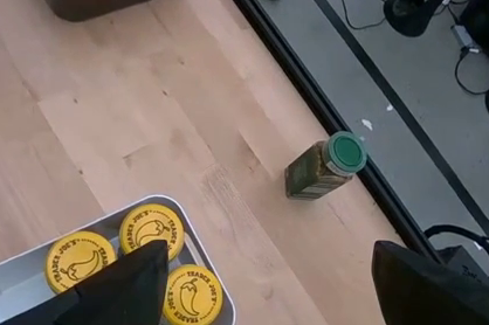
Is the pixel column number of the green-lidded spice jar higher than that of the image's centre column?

Yes.

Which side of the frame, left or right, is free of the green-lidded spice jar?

Left.

